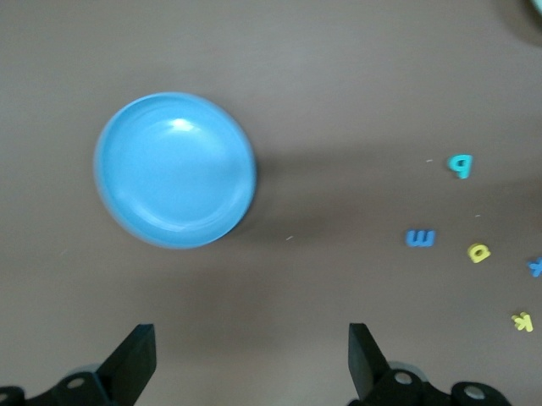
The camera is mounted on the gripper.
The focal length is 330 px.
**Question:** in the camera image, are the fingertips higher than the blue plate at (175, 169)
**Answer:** no

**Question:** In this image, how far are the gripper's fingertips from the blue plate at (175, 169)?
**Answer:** 31.0 centimetres

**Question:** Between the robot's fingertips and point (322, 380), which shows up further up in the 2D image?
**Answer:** the robot's fingertips

